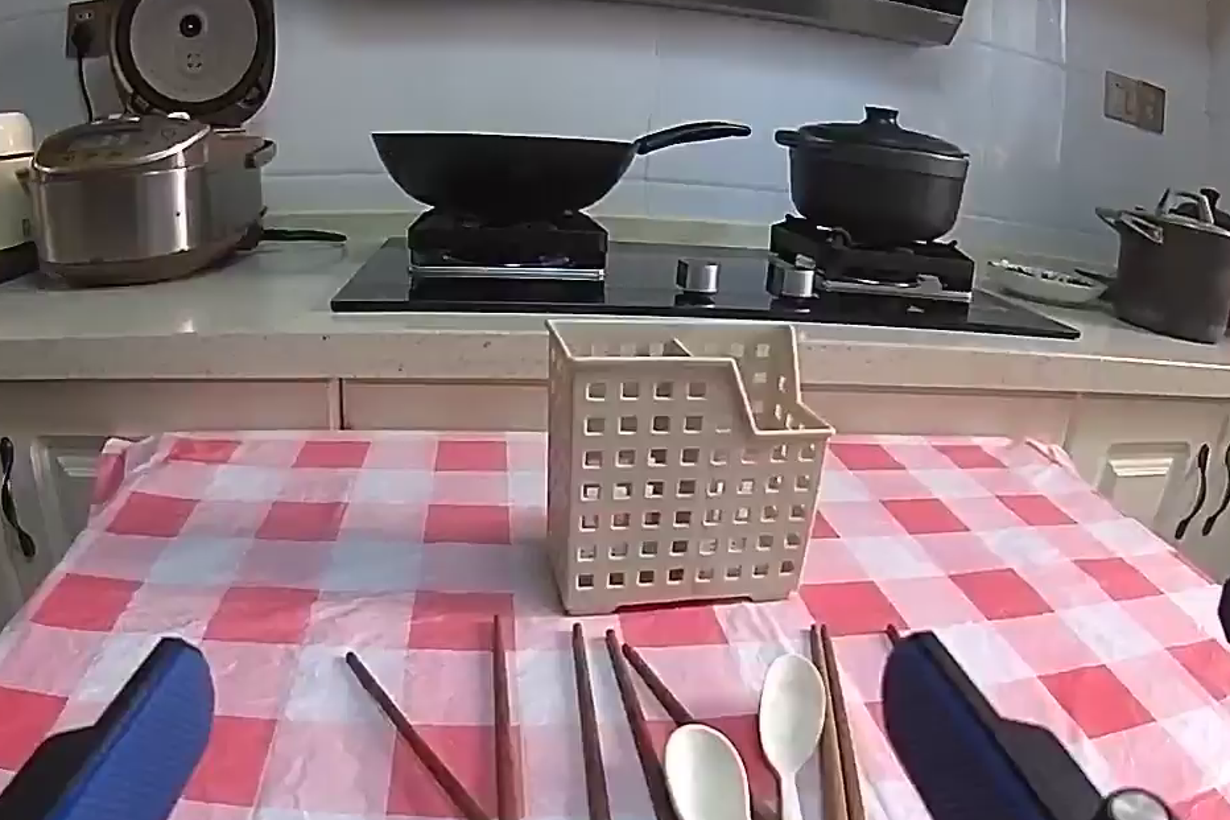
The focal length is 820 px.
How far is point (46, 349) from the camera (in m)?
0.63
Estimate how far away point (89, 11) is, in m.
1.02
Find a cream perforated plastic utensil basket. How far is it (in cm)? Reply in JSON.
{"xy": [686, 445], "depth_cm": 41.2}
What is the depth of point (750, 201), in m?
1.23
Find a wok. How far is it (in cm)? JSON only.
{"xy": [488, 177], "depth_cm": 83.0}
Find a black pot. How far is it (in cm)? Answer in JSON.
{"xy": [884, 182], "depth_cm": 85.4}
